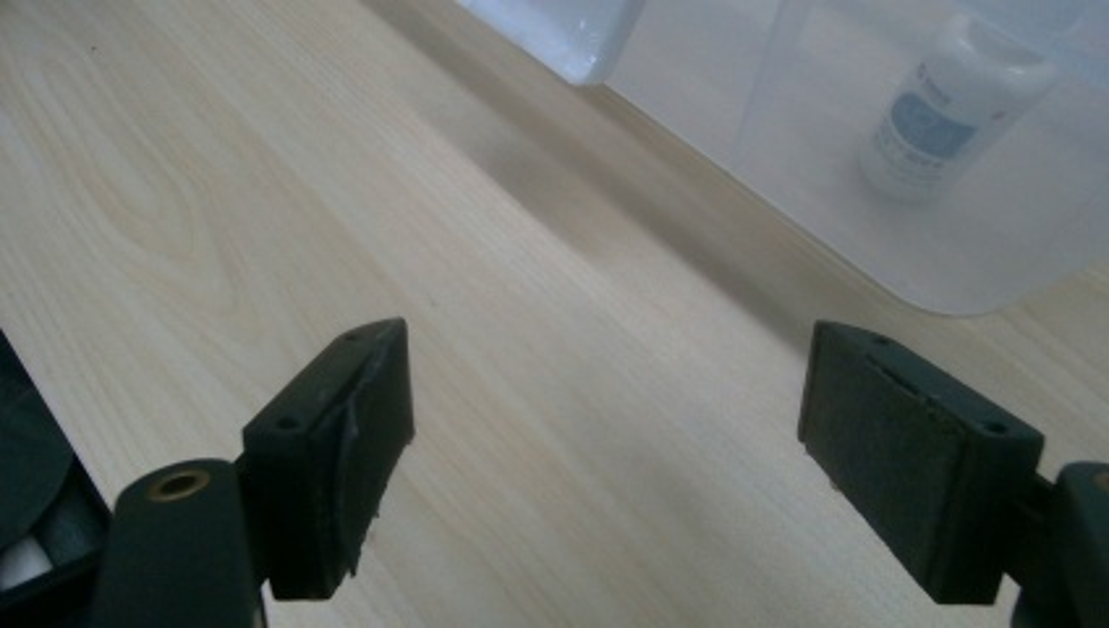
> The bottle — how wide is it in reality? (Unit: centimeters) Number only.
2.7
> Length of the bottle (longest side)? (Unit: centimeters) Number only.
5.6
